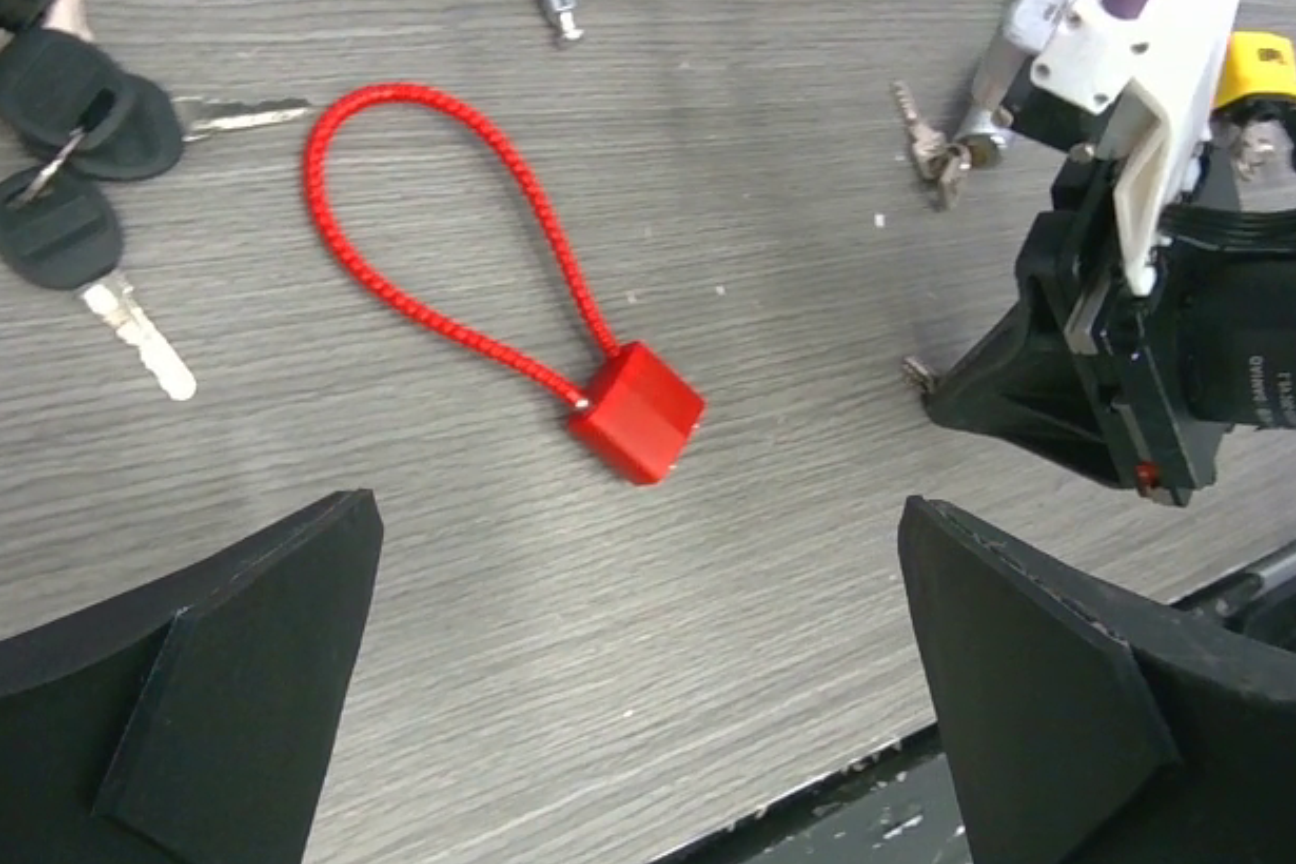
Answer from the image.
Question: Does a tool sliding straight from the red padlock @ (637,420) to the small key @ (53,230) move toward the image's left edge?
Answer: yes

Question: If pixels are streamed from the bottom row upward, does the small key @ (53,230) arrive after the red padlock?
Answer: yes

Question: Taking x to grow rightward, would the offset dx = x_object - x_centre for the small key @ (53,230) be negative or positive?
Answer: negative

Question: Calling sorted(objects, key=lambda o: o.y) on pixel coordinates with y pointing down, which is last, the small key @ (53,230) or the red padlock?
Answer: the red padlock

